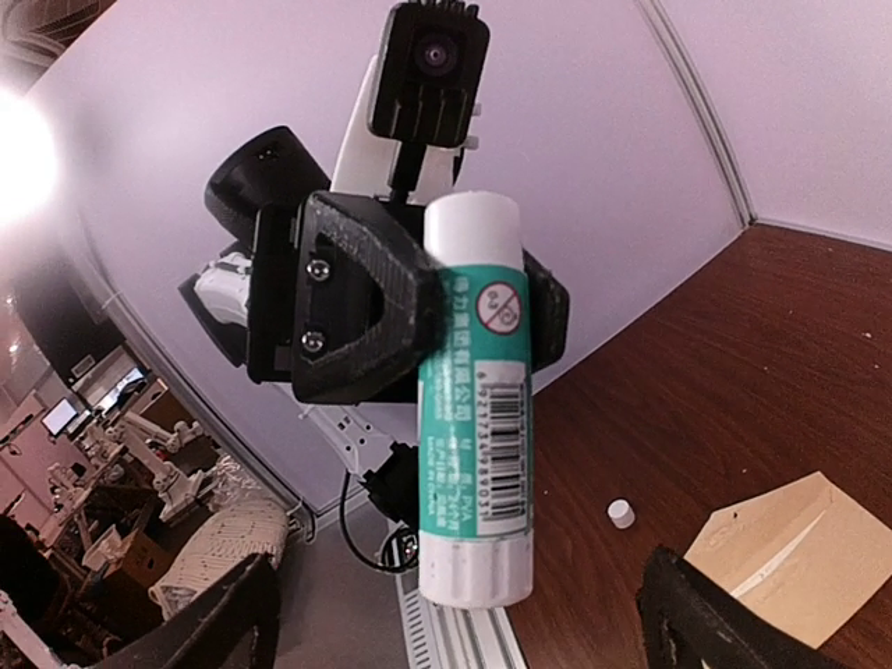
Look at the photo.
vertical aim offset for the glue stick at <475, 407>, gripper frame (centimetres; count down as positive): -4
viewer distance to the glue stick at <475, 407> (centimetres): 8
